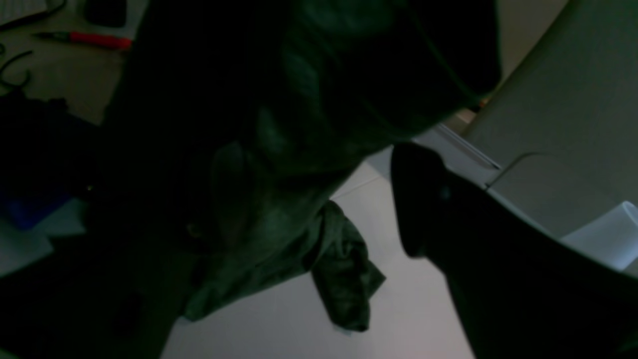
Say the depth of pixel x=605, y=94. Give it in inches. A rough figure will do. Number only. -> 14
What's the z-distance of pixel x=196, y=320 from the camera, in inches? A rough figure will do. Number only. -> 8
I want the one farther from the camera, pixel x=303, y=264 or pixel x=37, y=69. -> pixel x=37, y=69
